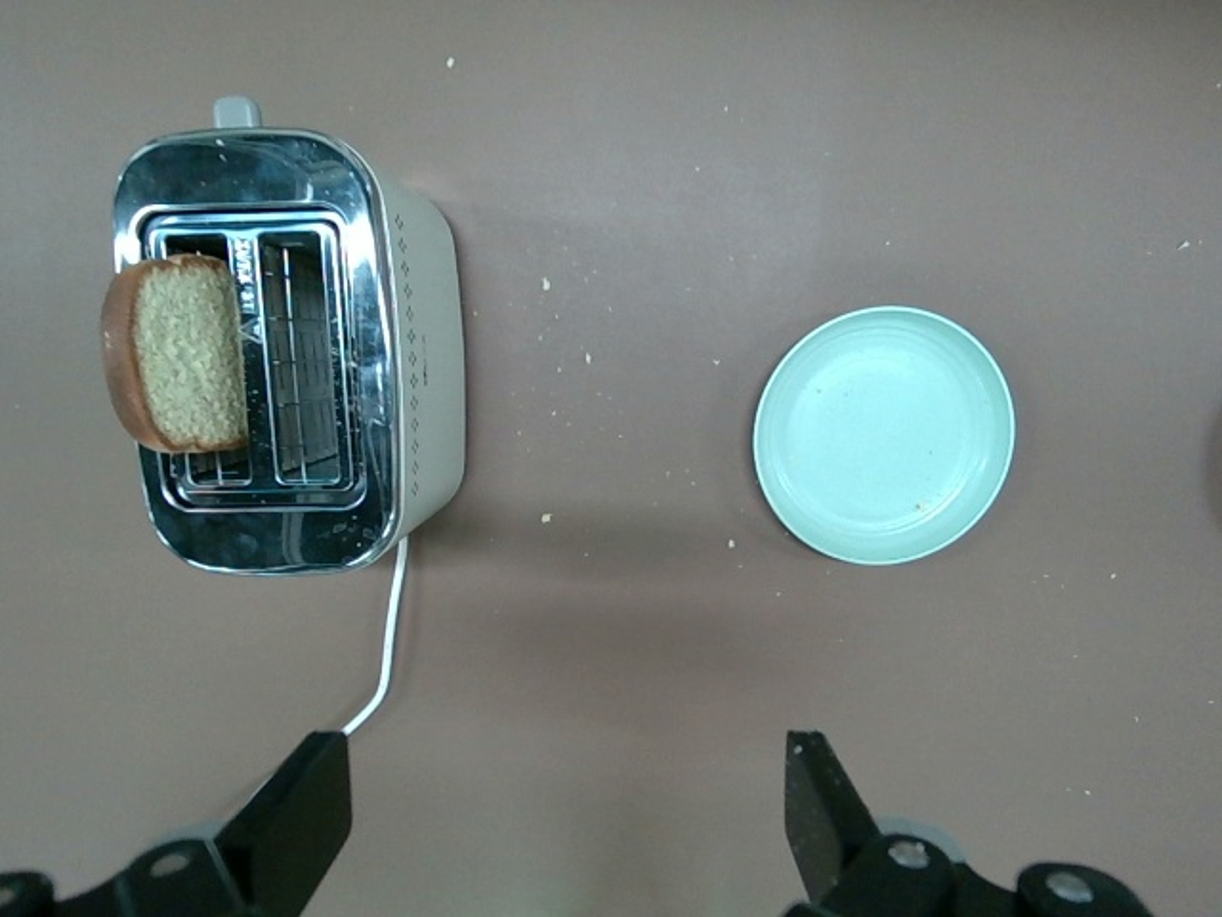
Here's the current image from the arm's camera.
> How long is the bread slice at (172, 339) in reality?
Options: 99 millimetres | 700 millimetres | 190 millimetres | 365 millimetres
99 millimetres
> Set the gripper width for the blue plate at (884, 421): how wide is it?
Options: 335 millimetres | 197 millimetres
197 millimetres
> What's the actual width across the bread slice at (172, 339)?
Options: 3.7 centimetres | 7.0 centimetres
7.0 centimetres
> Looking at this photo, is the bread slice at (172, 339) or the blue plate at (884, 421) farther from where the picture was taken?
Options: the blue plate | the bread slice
the blue plate
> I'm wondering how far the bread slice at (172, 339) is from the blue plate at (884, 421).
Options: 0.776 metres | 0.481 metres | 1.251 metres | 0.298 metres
0.481 metres
